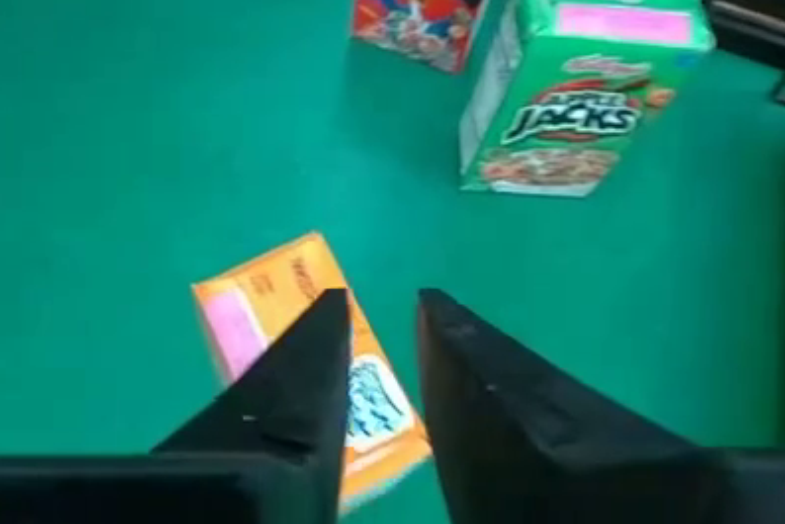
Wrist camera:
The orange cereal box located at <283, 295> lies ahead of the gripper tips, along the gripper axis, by 69 mm.
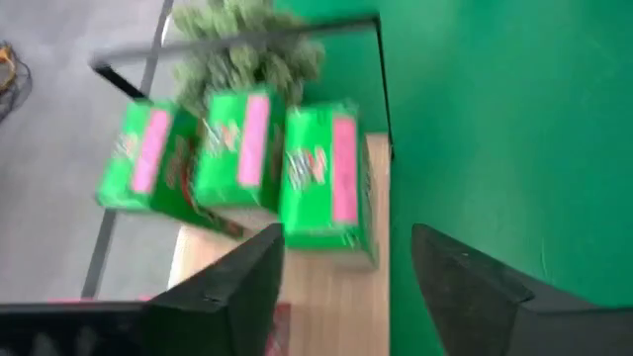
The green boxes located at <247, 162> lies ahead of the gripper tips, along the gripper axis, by 69 mm.
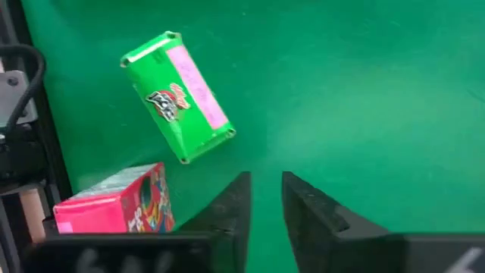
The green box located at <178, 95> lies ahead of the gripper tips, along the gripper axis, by 51 mm.
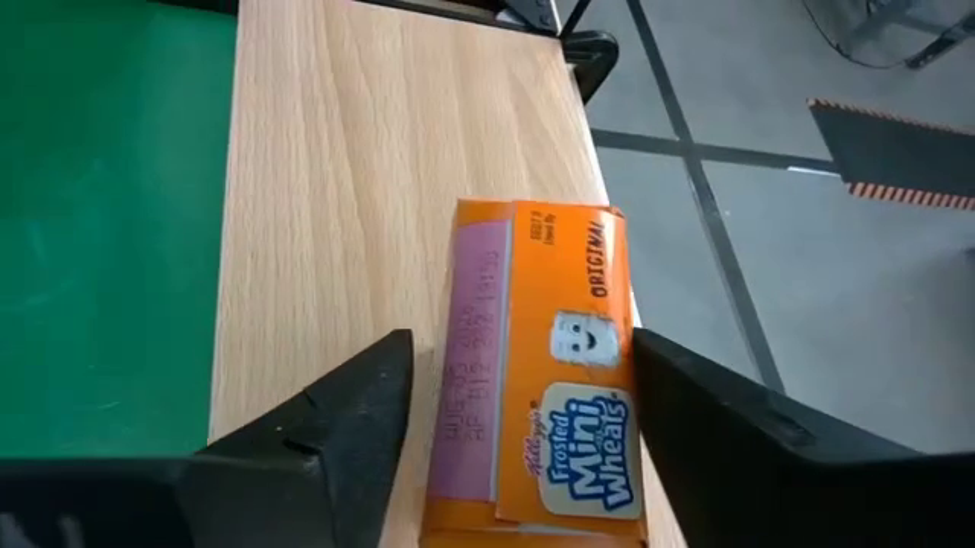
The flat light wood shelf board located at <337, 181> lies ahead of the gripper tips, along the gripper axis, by 140 mm.
